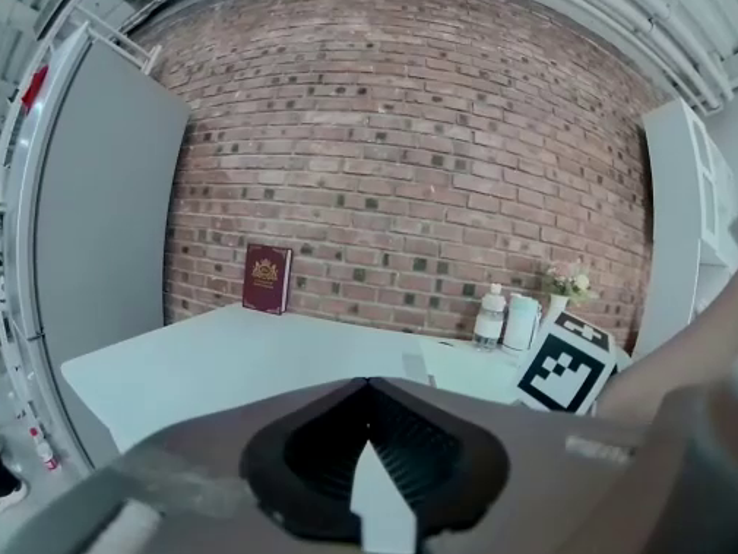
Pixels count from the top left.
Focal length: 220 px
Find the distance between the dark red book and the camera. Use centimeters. 67.8 cm.
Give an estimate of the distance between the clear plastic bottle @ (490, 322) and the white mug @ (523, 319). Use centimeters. 10.4 cm.
